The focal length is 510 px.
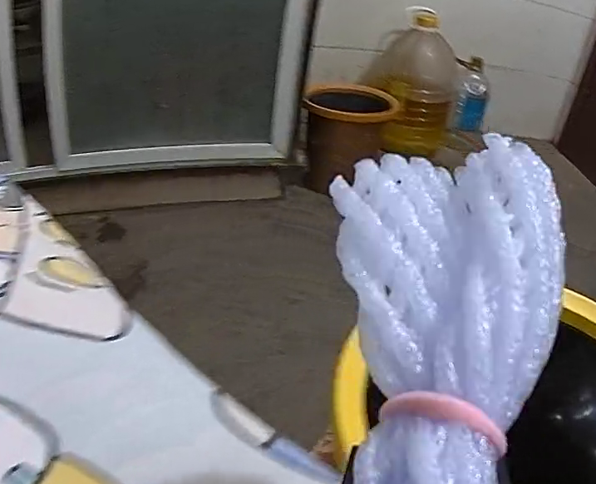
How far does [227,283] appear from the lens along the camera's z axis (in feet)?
3.647

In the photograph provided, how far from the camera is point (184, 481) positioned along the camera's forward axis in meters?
0.192

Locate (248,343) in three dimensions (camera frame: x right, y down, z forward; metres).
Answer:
(-0.097, 0.192, 0.972)

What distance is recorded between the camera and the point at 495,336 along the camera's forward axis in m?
0.089

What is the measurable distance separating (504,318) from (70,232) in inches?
52.23

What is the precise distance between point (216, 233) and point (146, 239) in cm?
17.6

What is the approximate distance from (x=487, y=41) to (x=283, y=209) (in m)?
1.038

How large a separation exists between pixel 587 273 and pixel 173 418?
1.319m

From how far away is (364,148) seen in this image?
4.435ft

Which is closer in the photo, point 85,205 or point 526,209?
point 526,209

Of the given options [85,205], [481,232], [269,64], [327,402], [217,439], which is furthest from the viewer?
[85,205]

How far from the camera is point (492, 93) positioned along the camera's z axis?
1.852m

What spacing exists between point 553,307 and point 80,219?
136.9 centimetres

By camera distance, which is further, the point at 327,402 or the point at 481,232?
the point at 327,402

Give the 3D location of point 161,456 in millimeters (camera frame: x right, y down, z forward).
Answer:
(-63, 88, 202)

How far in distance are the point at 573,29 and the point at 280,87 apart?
1.276 metres

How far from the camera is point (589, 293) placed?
1158mm

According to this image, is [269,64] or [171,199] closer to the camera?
[269,64]

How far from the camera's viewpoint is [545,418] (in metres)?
0.393

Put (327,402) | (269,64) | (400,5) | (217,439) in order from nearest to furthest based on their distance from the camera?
(217,439), (327,402), (269,64), (400,5)

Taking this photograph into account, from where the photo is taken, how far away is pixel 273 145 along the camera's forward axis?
4.207 ft

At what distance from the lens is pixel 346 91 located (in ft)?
4.864

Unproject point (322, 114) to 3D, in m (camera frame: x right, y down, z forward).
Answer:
(0.051, -0.327, 1.288)
